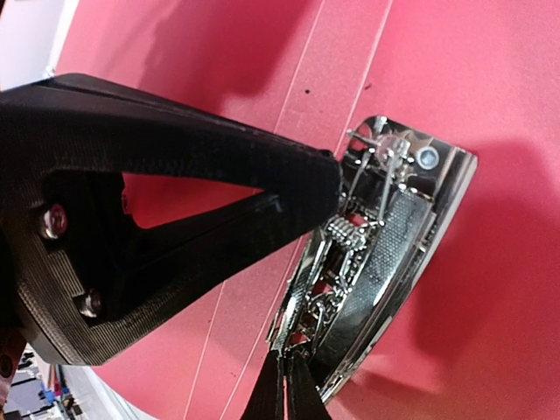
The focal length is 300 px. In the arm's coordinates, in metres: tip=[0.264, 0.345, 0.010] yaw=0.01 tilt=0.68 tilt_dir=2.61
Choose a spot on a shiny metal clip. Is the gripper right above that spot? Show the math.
Shiny metal clip: pixel (407, 178)
Spot straight below the gripper: (294, 355)
Gap right in the image ~ 0.036 m
Gap up in the image ~ 0.062 m
Image right, in the arm's axes = (cos(yaw), sin(yaw)) = (cos(0.01), sin(0.01)) = (1.000, 0.010)
Image up, in the arm's axes = (-sin(yaw), cos(yaw)) = (-0.010, 1.000)
Move = gap right * image right + gap up * image up = 0.036 * (1.000, 0.010) + 0.062 * (-0.010, 1.000) = (0.035, 0.062) m
Goal = tip + move = (0.264, 0.345) + (0.035, 0.062) = (0.299, 0.407) m
Distance to move = sqrt(0.035**2 + 0.062**2) = 0.071 m
Lined up (within 0.02 m)? 0.071 >= 0.02, so no
